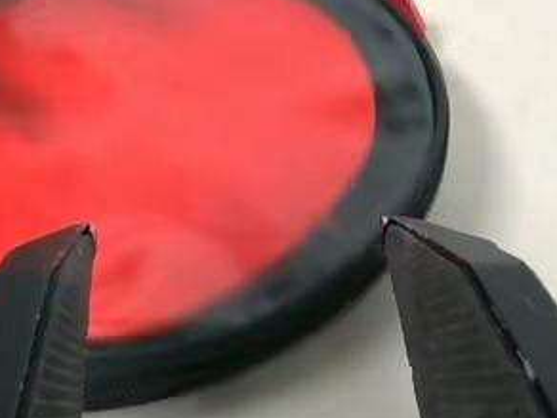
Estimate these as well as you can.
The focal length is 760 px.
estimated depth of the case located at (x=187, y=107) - 21 cm.
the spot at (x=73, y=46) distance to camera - 23 cm.
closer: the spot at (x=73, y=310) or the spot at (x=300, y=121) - The spot at (x=73, y=310).
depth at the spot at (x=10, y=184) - 20 cm.
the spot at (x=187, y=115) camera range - 21 cm.
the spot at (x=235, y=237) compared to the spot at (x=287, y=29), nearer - The spot at (x=235, y=237).
